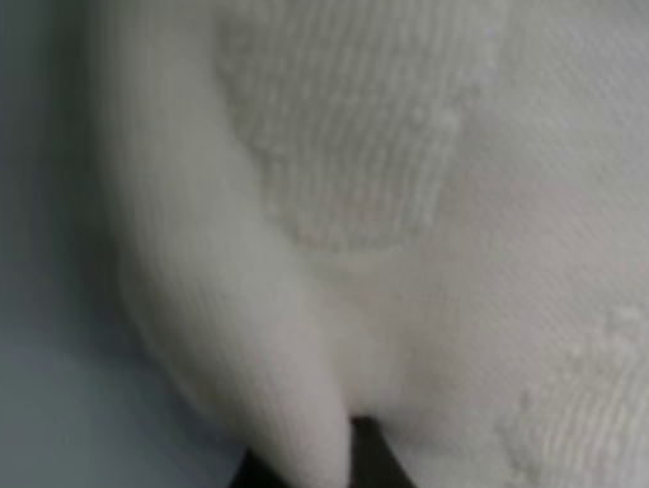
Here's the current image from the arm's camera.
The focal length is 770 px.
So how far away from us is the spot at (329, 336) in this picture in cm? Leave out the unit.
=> 10.8
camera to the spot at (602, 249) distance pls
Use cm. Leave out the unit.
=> 10.8
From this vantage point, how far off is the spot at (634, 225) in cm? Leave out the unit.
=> 10.8
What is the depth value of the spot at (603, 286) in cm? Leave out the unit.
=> 10.9
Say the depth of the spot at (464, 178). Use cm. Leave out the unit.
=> 10.3
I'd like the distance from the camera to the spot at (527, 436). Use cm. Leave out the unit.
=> 11.2
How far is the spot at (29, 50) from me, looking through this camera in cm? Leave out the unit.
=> 9.4
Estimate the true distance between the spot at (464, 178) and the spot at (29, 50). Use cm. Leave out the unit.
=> 5.7
